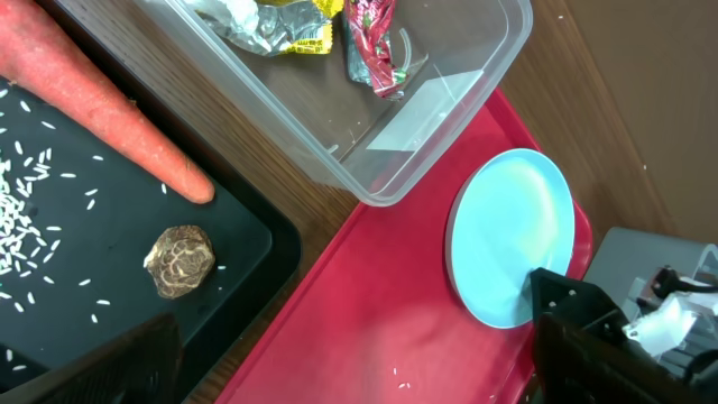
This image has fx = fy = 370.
In this picture, the carrot located at x=46, y=65 is left of the gripper or right? Left
In this picture, the light-blue plate located at x=509, y=230 is left of the gripper or right? Right
In this picture, the red wrapper located at x=387, y=77 is left of the gripper or right? Right
In this picture, the black tray located at x=108, y=235 is left of the gripper or right? Left
Still short of the red wrapper located at x=387, y=77 after the jaws advance 13 inches straight ahead? No
